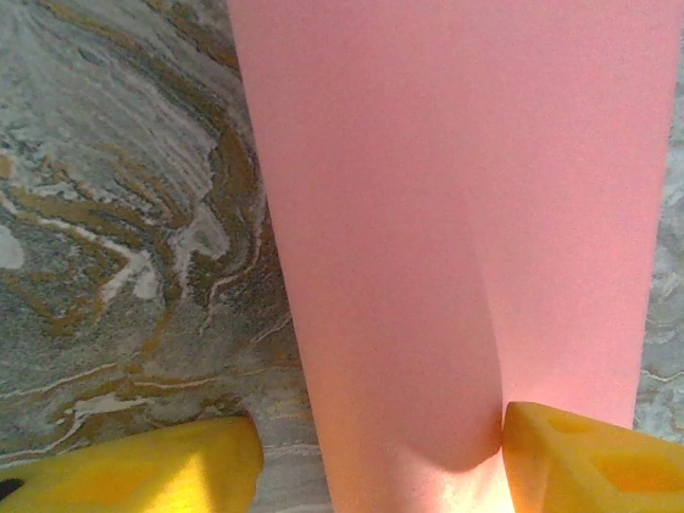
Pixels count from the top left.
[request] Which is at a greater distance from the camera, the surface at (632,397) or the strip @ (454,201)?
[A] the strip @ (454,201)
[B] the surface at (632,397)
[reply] B
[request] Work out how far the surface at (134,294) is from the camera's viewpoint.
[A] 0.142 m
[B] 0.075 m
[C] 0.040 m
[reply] B
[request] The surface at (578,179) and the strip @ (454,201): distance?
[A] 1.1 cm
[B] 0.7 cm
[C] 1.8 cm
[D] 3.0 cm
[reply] D
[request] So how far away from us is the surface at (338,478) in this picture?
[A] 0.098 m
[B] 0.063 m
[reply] A
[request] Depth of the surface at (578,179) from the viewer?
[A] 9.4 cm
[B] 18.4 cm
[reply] A
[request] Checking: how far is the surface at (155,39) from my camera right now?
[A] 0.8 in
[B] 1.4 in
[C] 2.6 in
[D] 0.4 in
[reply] C
